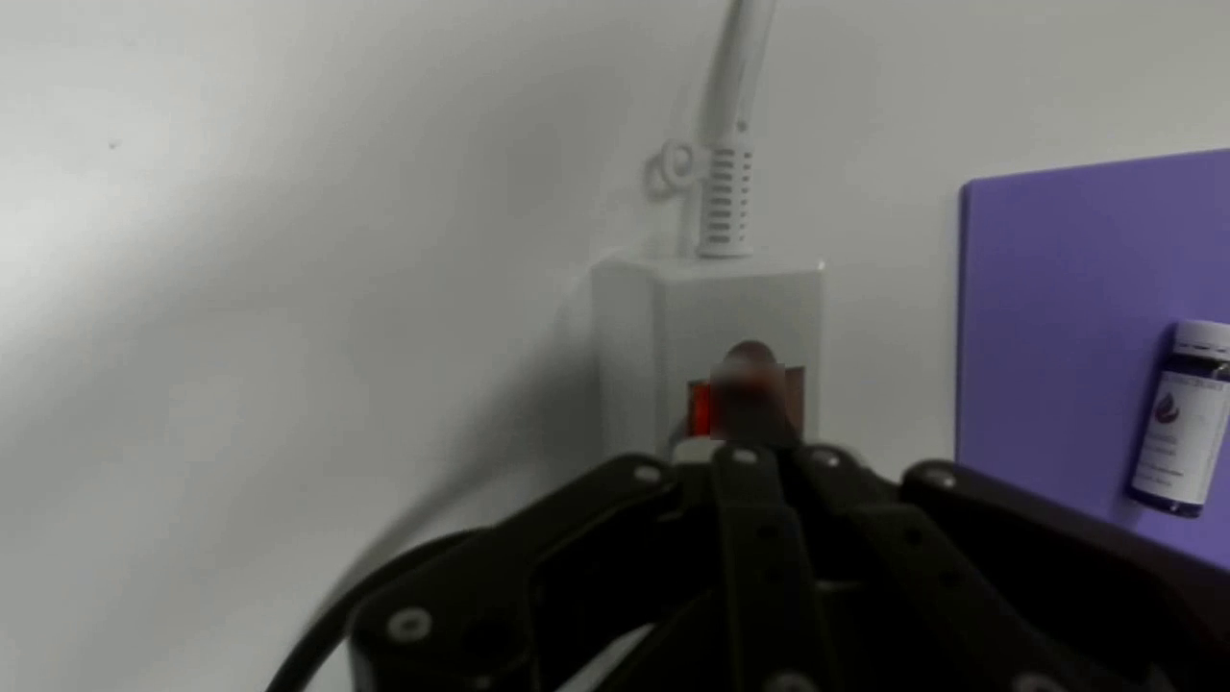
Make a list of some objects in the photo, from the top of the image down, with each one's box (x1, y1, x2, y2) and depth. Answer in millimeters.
purple board: [956, 151, 1230, 568]; 271 mm
white power strip: [594, 256, 824, 458]; 166 mm
small dark bottle: [1127, 321, 1230, 518]; 284 mm

